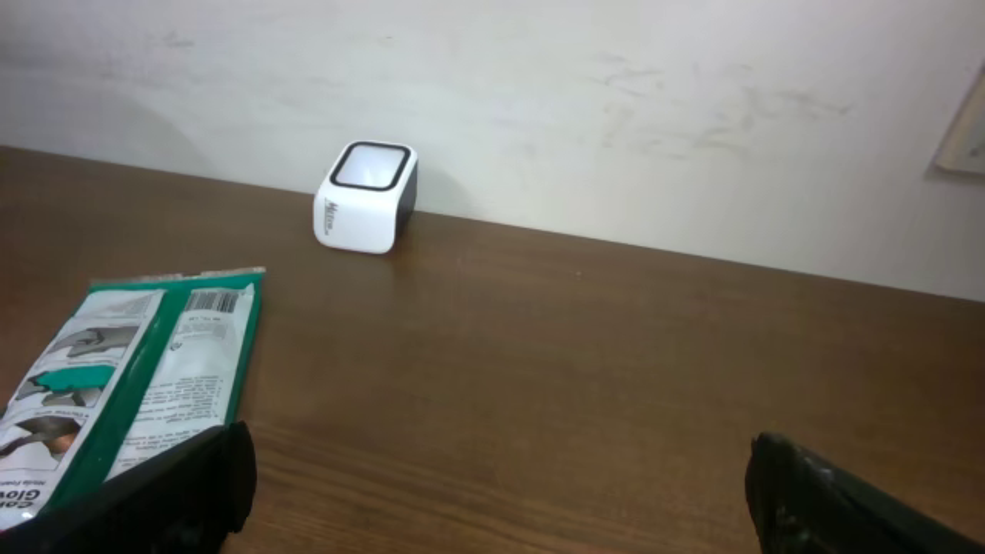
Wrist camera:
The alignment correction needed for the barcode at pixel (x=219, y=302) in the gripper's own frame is 0.220 meters to the left and 0.116 meters down.
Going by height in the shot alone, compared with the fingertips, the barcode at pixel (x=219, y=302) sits higher.
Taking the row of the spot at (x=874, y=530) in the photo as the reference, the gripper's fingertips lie above it.
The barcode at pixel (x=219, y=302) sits 0.377 meters from the gripper's fingertips.
